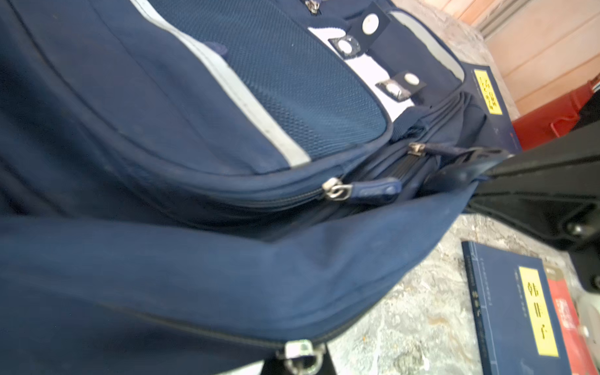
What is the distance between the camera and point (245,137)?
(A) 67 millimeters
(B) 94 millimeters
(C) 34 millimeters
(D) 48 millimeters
(B)
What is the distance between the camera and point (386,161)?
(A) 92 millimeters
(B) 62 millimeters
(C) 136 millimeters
(C)
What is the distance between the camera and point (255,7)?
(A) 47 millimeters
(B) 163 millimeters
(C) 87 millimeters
(B)
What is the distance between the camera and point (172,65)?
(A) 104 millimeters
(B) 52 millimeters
(A)
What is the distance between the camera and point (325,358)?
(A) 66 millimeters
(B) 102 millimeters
(A)
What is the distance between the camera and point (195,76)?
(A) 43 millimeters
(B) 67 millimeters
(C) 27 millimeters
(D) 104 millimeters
(D)
